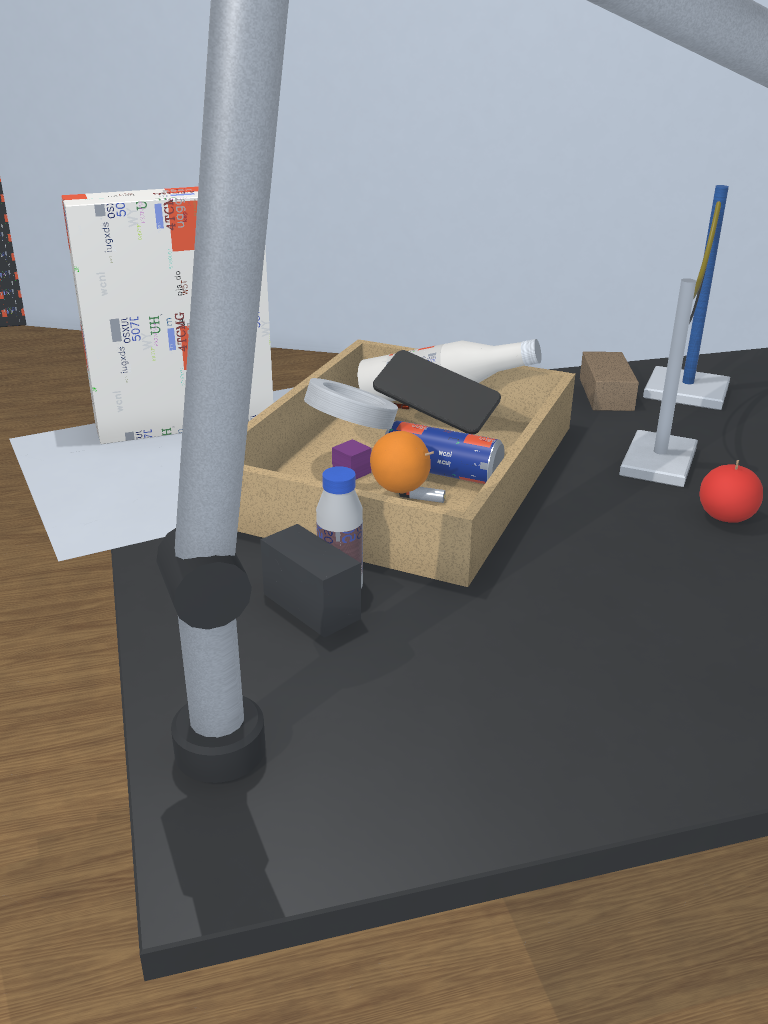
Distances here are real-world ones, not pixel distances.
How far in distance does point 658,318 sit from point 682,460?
237.0 cm

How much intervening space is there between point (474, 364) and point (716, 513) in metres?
0.34

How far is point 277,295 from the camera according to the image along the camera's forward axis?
11.954 ft

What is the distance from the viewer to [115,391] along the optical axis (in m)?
1.20

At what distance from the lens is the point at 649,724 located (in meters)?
0.79

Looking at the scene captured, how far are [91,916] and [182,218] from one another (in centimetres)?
108.3

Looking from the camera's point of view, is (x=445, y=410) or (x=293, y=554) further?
(x=445, y=410)

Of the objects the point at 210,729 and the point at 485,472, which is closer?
the point at 210,729

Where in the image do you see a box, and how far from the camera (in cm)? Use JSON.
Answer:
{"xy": [608, 381], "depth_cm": 130.5}

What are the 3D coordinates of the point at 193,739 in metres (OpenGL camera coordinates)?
(-0.139, -0.166, -0.720)

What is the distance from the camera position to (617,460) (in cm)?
119.6

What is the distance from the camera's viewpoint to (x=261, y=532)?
103.0 cm

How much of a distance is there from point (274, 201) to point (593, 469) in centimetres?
260.3

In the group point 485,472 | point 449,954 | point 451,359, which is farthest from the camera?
point 449,954

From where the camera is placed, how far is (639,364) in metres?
1.47

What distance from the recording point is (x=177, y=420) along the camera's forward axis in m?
1.24

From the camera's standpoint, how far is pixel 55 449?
1208mm

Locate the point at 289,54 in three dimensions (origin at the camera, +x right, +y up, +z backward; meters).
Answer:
(-0.309, 1.496, -3.225)
